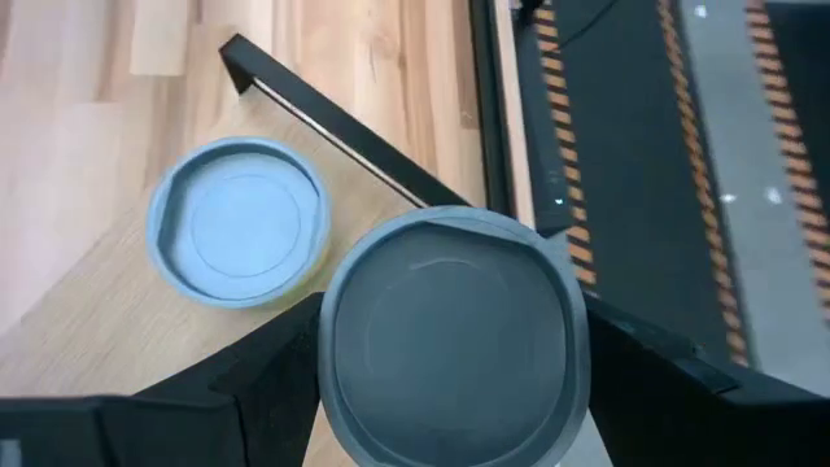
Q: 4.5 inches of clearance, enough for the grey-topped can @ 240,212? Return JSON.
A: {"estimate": true}
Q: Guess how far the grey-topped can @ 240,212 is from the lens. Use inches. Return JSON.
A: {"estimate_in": 6.3}
